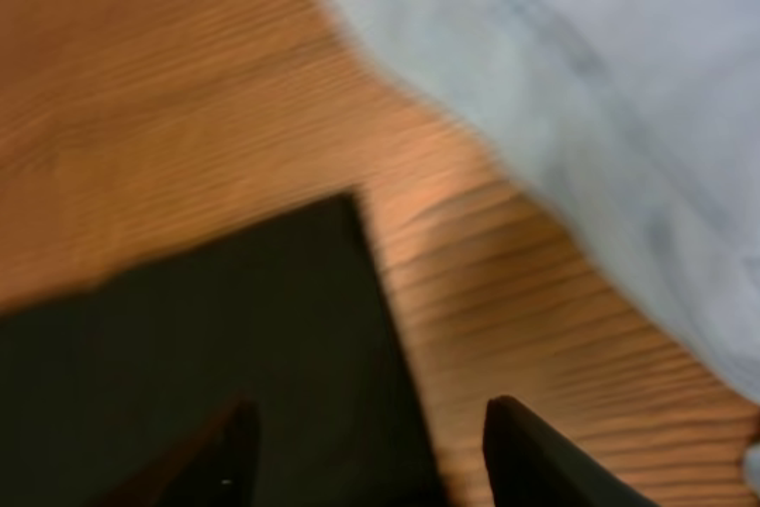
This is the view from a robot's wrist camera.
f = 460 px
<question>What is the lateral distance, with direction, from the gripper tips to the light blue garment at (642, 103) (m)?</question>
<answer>0.104 m right</answer>
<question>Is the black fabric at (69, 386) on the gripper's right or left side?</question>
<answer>left</answer>
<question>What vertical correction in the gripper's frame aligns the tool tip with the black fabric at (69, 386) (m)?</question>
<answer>0.114 m down</answer>
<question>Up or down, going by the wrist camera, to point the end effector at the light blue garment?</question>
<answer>up</answer>
